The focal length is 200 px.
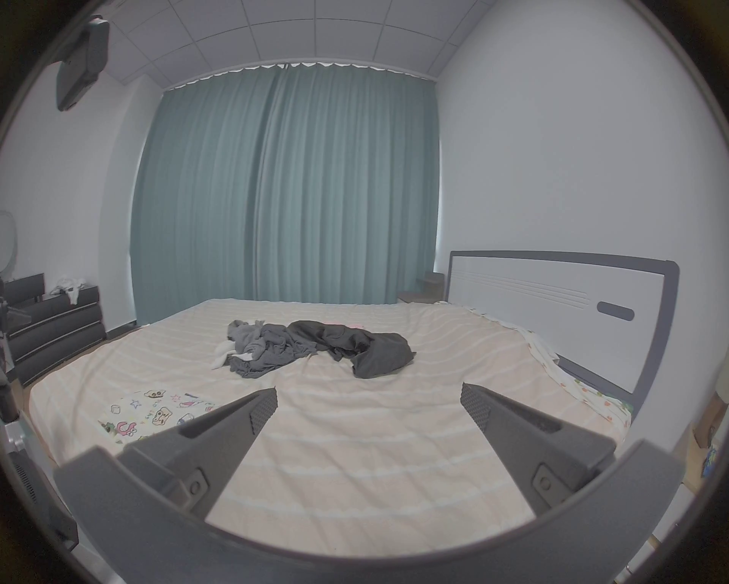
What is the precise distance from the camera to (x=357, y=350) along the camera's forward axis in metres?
0.666

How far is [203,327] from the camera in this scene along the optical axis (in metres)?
0.821

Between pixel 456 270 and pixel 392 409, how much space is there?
131.7 cm

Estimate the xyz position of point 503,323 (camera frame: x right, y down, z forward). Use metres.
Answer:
(0.632, 0.141, 0.772)

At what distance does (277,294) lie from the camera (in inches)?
66.43

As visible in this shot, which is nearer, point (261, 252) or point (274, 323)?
point (274, 323)

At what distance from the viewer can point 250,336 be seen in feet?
1.947

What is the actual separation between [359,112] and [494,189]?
146.7cm

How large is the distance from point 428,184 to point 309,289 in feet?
5.046

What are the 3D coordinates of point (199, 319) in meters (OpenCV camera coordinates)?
(-0.942, 0.154, 0.913)

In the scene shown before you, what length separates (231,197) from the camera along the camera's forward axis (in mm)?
1469

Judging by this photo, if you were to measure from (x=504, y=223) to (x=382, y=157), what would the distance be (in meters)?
1.243

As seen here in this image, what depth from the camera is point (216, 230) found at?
1.504 m

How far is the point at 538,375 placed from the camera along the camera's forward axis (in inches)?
19.30

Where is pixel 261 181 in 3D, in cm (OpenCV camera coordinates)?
(-91.1, -97.5, 147.5)

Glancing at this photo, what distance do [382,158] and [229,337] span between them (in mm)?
1849

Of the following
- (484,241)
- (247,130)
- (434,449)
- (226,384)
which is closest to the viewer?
(434,449)

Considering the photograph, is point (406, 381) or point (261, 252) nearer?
point (406, 381)

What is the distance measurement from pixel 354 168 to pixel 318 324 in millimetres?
1521

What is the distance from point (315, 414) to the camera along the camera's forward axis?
40.5 centimetres

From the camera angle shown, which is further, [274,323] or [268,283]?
[268,283]

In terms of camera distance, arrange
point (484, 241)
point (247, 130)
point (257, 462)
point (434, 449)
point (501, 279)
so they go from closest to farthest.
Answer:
point (257, 462), point (434, 449), point (501, 279), point (484, 241), point (247, 130)

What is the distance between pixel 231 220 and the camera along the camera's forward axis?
151.0 cm
